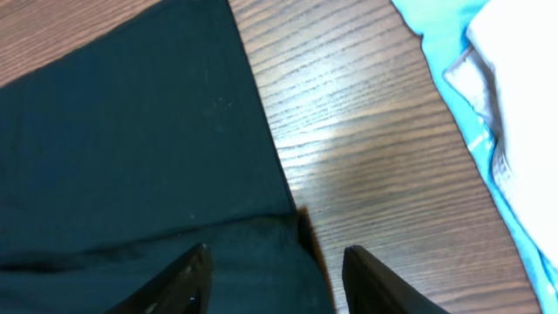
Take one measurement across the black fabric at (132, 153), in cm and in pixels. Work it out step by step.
Physical span ≈ 20.3 cm
Edge pixels: (110, 32), (147, 236)
Span in the image = √((147 - 110)² + (236 - 32)²) = 207 px
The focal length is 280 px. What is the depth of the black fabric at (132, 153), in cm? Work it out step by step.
Distance from the camera = focal length × physical span / span in the image = 280 × 20.3 / 207 = 27.5 cm
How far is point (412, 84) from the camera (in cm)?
22.0
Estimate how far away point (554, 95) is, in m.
0.18
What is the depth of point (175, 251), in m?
0.28
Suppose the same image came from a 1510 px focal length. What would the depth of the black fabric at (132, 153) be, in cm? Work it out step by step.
Distance from the camera = focal length × physical span / span in the image = 1510 × 20.3 / 207 = 148.1 cm
